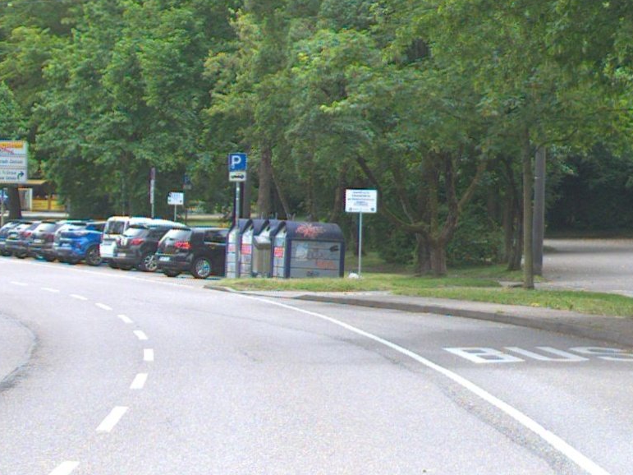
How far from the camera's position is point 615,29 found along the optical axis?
1697 inches

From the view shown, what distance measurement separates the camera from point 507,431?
67.6 ft

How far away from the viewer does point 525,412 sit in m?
22.5

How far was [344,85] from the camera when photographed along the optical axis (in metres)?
64.9

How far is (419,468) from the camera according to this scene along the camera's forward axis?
694 inches
